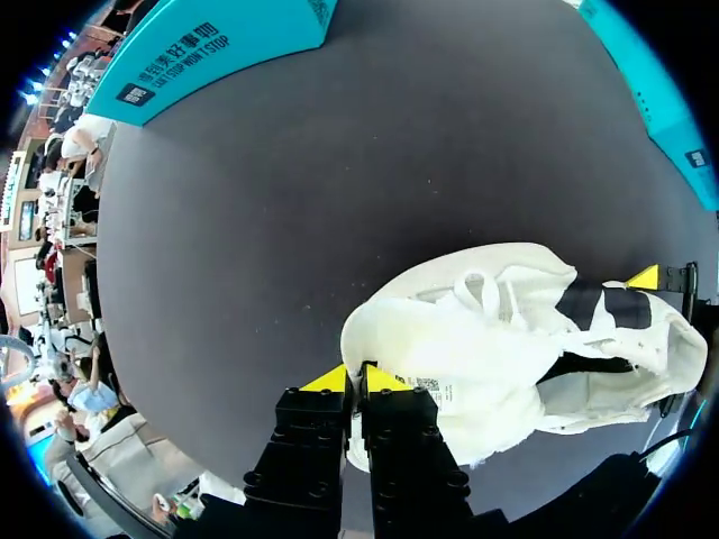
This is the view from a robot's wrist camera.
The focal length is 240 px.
Quick one: depth of point (453, 393)?
12.5 cm, roughly.
What's the length of the vector from point (490, 392) to point (419, 245)?
11.0 cm
I want to know how far point (406, 107) is from the camera.
14.3 cm.
What depth does the camera see point (398, 175) at?
About 15.1 cm from the camera.
Can you estimate how far point (421, 199) is from point (453, 393)?
Best guess: 12.7 cm.
What's the camera's distance to point (419, 245)?
It's 15.3 cm away.
